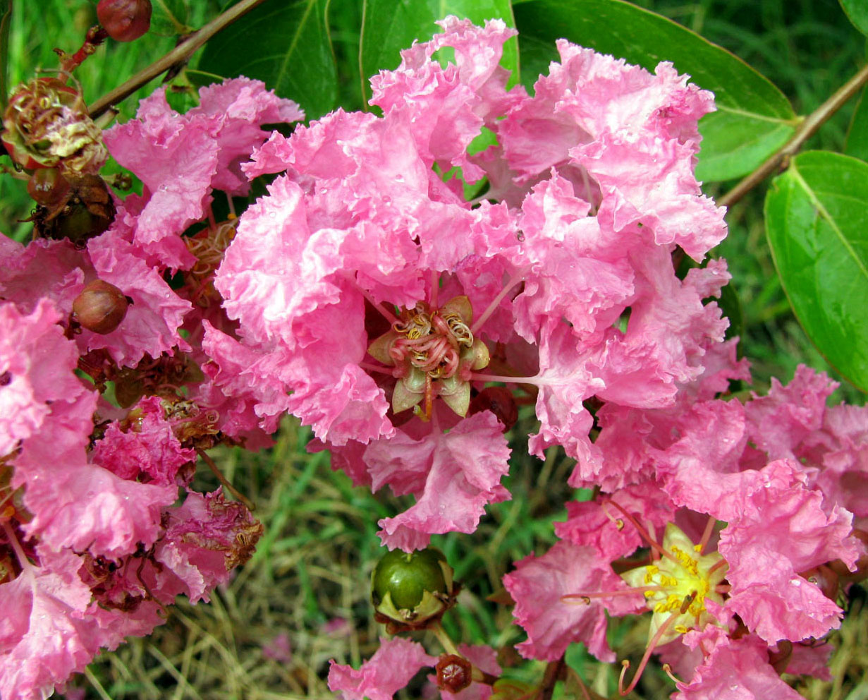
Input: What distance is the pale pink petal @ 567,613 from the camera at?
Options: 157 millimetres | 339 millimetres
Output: 157 millimetres
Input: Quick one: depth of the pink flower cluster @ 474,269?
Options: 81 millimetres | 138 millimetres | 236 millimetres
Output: 138 millimetres
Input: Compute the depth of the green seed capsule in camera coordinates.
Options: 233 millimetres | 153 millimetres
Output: 153 millimetres
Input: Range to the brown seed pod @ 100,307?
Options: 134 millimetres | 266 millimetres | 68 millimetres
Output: 134 millimetres
